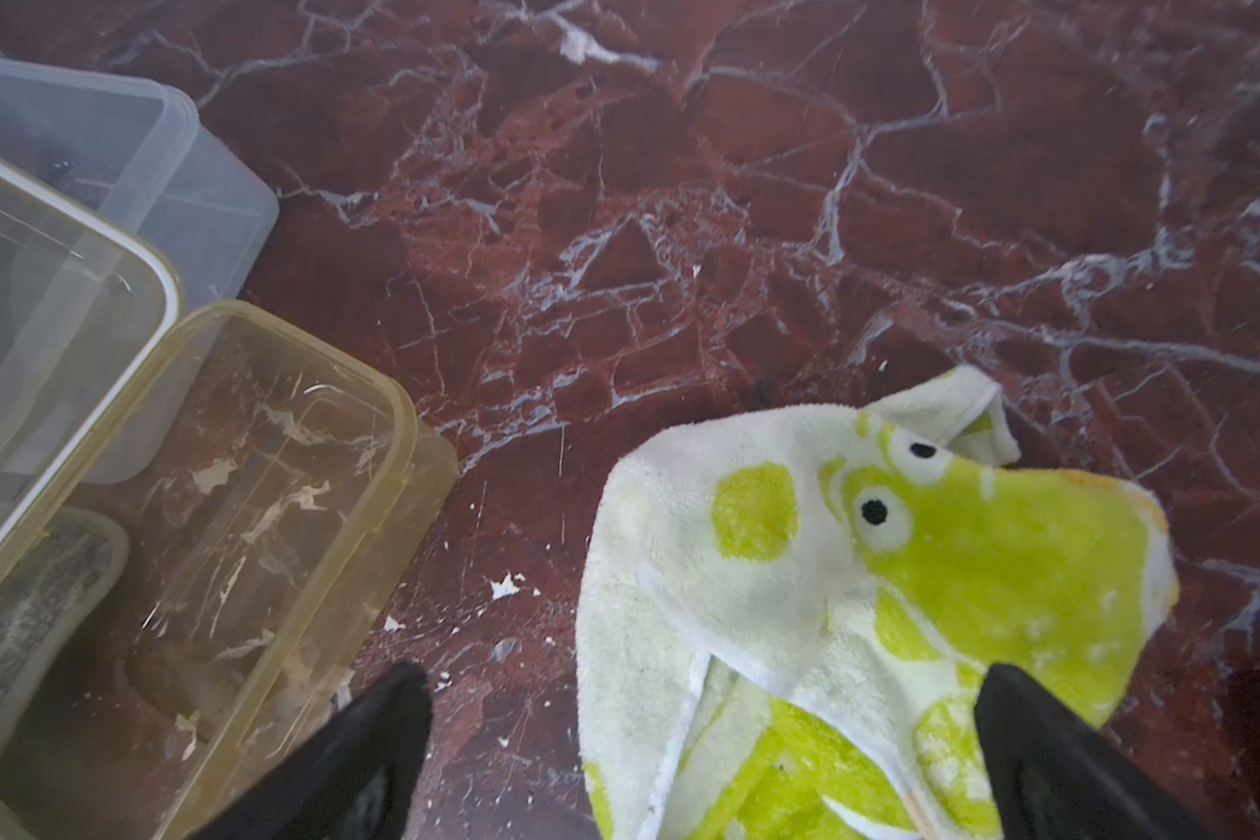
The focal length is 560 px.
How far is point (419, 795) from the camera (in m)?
0.219
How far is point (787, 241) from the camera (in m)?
0.290
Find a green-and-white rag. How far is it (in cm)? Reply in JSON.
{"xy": [824, 561], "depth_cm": 18.6}
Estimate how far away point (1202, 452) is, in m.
0.243
